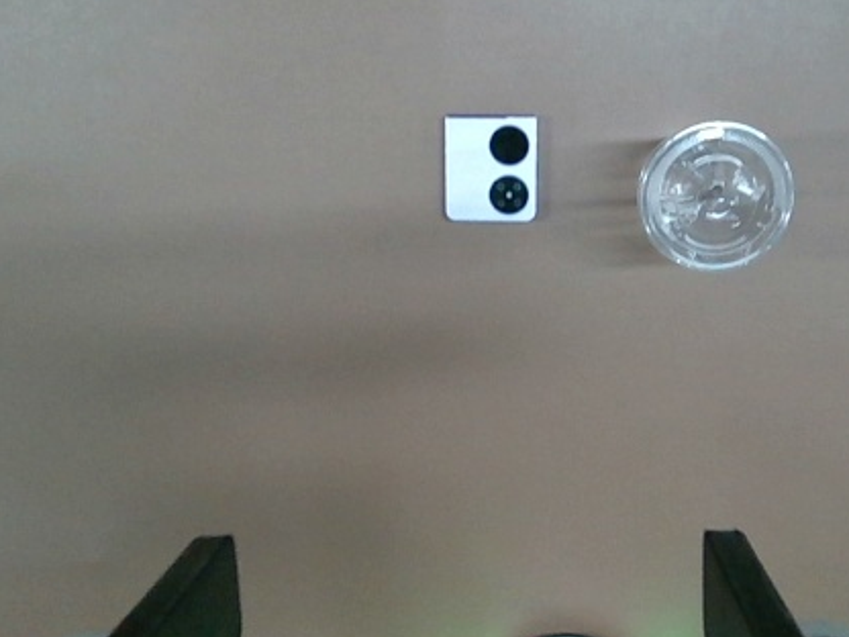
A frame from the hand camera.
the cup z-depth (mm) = 518
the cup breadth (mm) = 101
